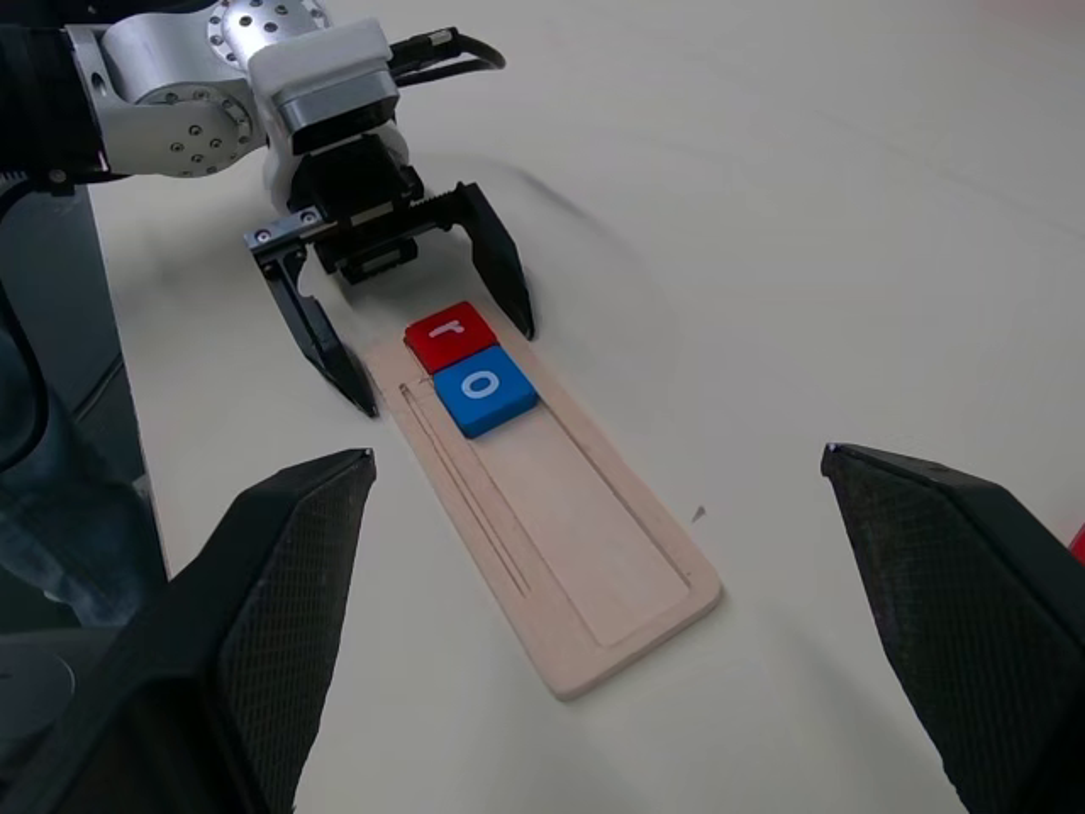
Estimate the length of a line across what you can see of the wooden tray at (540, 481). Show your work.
Physical span ~ 6.0 cm
Edges: (461, 533), (605, 440)
Span in pixels = sqrt((605 - 461)**2 + (533 - 440)**2) = 171 px
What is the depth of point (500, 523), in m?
0.228
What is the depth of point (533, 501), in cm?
23.2
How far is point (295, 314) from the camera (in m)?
0.264
